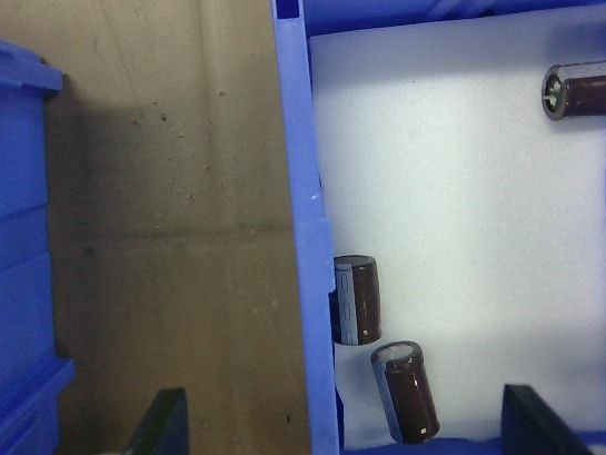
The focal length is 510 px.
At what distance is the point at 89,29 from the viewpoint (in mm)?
316

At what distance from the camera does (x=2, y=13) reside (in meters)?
0.315

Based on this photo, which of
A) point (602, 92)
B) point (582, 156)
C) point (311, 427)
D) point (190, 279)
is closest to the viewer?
point (311, 427)

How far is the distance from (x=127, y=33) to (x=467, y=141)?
21.7 centimetres

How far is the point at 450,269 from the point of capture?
0.311m

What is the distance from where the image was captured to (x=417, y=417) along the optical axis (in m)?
0.297

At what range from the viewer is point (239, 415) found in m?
0.357

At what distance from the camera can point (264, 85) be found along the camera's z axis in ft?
1.050

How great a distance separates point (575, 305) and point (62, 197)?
0.328 metres

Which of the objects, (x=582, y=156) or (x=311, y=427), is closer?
(x=311, y=427)

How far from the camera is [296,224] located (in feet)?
0.661

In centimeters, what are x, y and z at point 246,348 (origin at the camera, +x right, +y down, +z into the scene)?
(-3.8, 8.2, 34.9)

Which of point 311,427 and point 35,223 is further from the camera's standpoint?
point 35,223

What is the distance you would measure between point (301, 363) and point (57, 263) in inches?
6.90

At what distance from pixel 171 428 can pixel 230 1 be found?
26.3 cm

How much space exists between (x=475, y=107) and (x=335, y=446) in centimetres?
19.8

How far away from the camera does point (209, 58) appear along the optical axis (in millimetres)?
318

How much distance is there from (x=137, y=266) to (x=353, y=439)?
0.586 ft

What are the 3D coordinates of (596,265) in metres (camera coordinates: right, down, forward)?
(0.176, 0.023, 0.308)

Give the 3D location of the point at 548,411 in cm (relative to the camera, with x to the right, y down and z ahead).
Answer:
(6.1, 4.5, 12.8)

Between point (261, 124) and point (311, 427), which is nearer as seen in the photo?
point (311, 427)

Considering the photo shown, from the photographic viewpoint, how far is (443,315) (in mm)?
315

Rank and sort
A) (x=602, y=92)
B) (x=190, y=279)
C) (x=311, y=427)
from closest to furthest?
1. (x=311, y=427)
2. (x=602, y=92)
3. (x=190, y=279)
